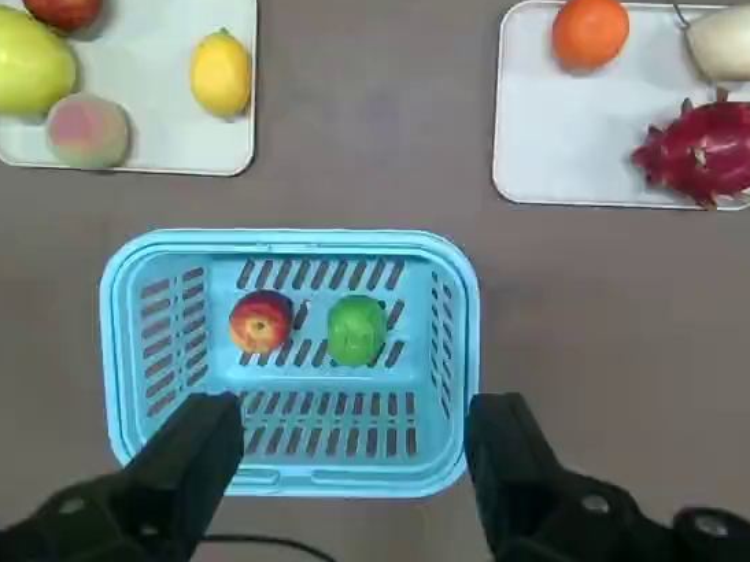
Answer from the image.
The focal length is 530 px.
If a short strip of tape had to go all the way around its width, which is it less likely to reach around, the green apple seen at column 355, row 326 or the blue basket seen at column 289, row 474?
Answer:
The blue basket.
If the blue basket seen at column 289, row 474 were tagged 'small' and the green apple seen at column 355, row 326 tagged 'large', would the tags be wrong?
Answer:
Yes.
If we cropped this photo down to only its left half, would the red apple seen at column 261, row 321 still be in it?
Answer:
Yes.
